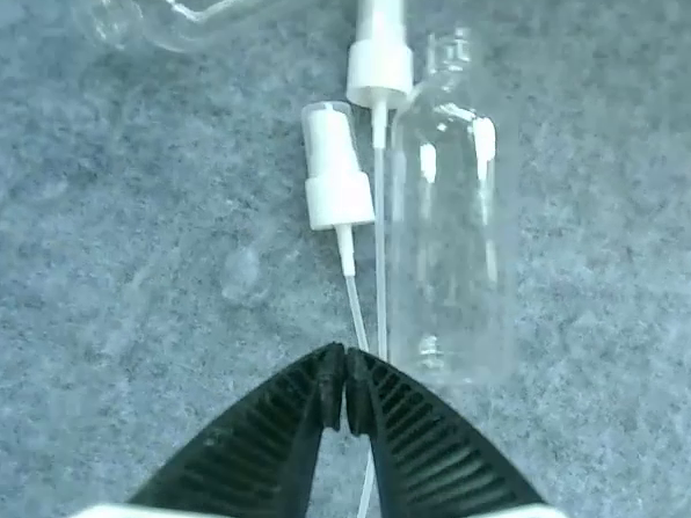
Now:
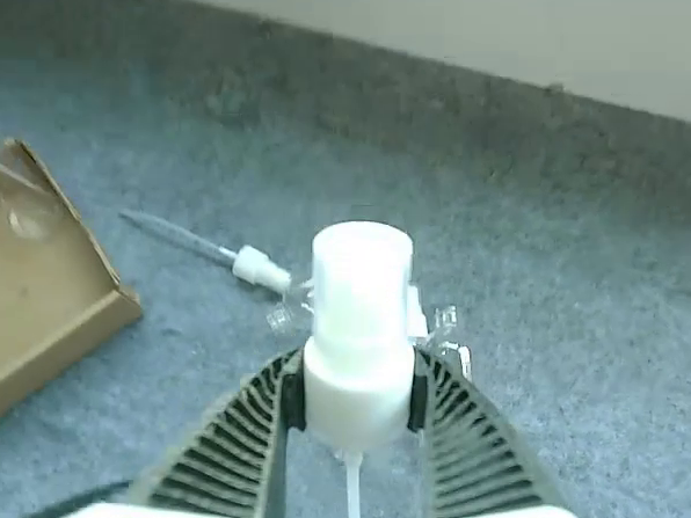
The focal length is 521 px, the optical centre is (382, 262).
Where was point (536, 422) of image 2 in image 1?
[583, 268]
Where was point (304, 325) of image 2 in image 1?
[177, 44]
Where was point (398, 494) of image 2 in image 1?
hidden
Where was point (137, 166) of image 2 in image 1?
out of view
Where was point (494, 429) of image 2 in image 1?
on the gripper
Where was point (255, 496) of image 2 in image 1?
on the gripper
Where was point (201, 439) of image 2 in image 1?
on the gripper
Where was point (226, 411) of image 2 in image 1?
on the gripper
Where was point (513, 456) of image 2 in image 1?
on the gripper
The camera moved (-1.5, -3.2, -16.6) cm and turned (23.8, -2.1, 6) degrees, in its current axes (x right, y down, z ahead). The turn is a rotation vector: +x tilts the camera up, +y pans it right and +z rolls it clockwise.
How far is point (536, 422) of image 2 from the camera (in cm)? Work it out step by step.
Same point in image 1: (583, 268)
Lens distortion: small
Corrected for the turn = (583, 268) rotated by (-23.8, 2.1, -6) degrees = (636, 475)
Shift in x = 636 - 536 = 100 px
Pixels from centre = 636 - 382 = 254 px
Depth = (focal length · move right - pixels from centre · move ahead) / shift = (521 · (-1.5) - 254 · (-16.6)) / 100 = (-781.5 - (-4216.4)) / 100 = 3434.9 / 100 = 34.3 cm
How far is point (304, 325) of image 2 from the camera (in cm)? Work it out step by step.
Same point in image 1: (177, 44)
Lens distortion: small
Corrected for the turn = (177, 44) rotated by (-23.8, 2.1, -6) degrees = (203, 292)
Shift in x = 203 - 304 = -101 px
Pixels from centre = 203 - 382 = -179 px
Depth = (focal length · move right - pixels from centre · move ahead) / shift = (521 · (-1.5) - (-179) · (-16.6)) / (-101) = (-781.5 - 2971.4) / (-101) = -3752.9 / (-101) = 37.2 cm
